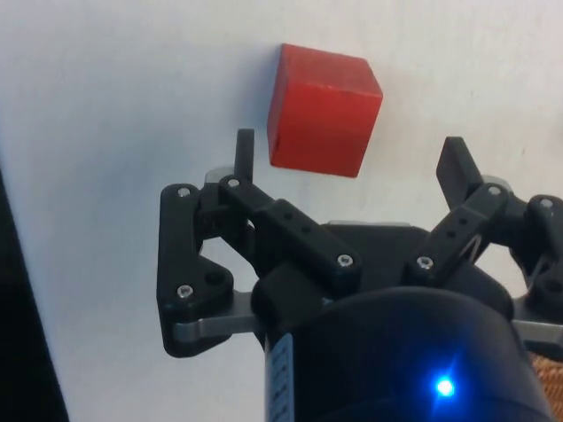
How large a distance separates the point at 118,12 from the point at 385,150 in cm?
17.4

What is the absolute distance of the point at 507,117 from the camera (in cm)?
33.4

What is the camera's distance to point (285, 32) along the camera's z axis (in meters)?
0.298

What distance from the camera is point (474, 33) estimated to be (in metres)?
0.303

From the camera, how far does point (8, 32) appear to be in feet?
0.953

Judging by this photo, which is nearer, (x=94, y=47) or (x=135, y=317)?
(x=94, y=47)

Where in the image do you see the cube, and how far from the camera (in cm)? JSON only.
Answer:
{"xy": [324, 110], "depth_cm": 26.8}

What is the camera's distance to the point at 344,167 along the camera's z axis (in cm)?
28.9

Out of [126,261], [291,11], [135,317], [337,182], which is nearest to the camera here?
[291,11]

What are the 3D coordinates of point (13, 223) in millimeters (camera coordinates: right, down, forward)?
(-178, 9, 362)

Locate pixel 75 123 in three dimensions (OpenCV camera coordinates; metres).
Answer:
(-0.121, -0.052, 0.322)

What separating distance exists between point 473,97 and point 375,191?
83 millimetres

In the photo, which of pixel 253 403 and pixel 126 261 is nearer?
pixel 126 261

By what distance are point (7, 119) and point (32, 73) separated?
0.114 ft

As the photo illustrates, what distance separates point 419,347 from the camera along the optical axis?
10.6 cm

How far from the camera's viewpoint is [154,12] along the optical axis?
28.9cm

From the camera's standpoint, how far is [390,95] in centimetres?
32.2

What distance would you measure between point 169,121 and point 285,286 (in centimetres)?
21.2
